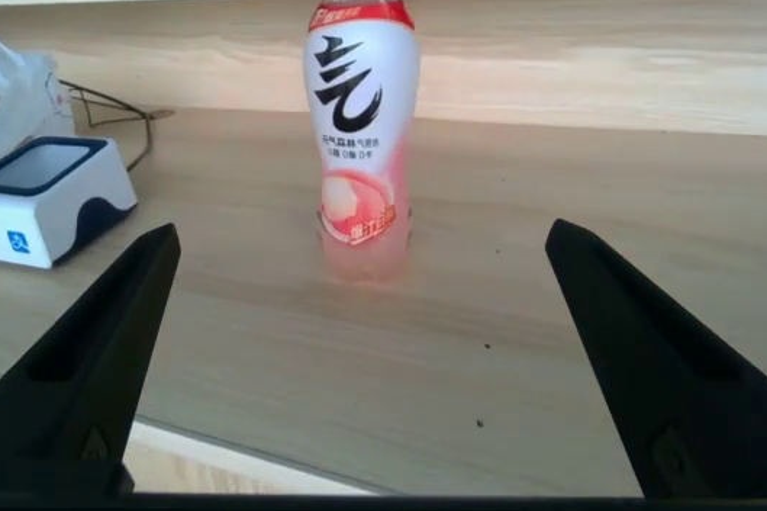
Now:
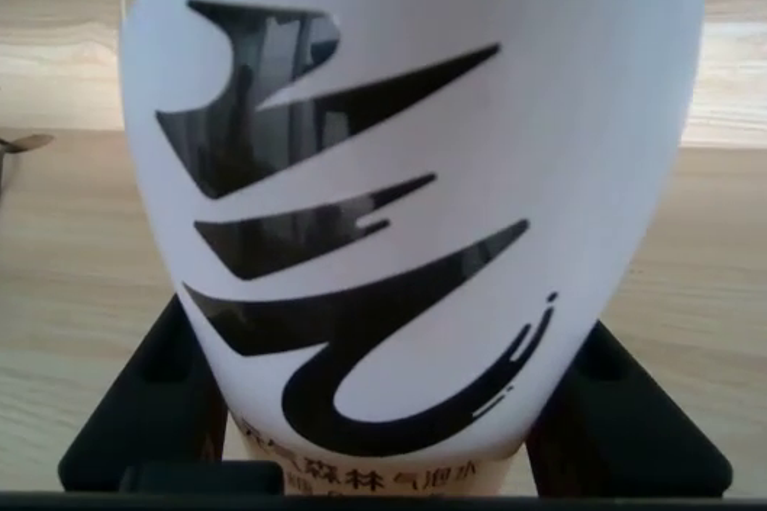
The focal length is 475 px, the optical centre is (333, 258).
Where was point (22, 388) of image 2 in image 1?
[197, 215]
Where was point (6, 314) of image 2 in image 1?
[178, 190]
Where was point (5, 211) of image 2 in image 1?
[158, 148]
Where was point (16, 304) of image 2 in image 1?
[182, 187]
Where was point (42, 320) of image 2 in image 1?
[199, 193]
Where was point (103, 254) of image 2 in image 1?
[226, 168]
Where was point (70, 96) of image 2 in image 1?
[189, 84]
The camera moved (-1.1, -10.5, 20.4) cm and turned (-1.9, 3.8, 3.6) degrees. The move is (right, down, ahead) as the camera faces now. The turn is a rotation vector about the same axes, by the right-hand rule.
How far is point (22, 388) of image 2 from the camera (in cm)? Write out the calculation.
In image 1: (197, 215)
Lens distortion: small
Without the rotation = (197, 215) rotated by (1.9, -3.8, -3.6) degrees = (159, 208)
Disparity in y = 208 - 388 = -180 px
Pixels from centre = 208 - 258 = -50 px
Depth = (focal length * move down - pixels from centre * move ahead) / disparity = (475 * (-10.5) - (-50) * 20.4) / (-180) = (-4987.5 - (-1020)) / (-180) = -3967.5 / (-180) = 22.0 cm
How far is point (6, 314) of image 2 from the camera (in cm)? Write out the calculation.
In image 1: (178, 190)
Lens distortion: small
Without the rotation = (178, 190) rotated by (1.9, -3.8, -3.6) degrees = (137, 183)
Disparity in x = 137 - 6 = 131 px
Pixels from centre = 137 - 333 = -196 px
Depth = (focal length * move right - pixels from centre * move ahead) / disparity = (475 * (-1.1) - (-196) * 20.4) / 131 = (-522.5 - (-3998.4)) / 131 = 3475.9 / 131 = 26.5 cm
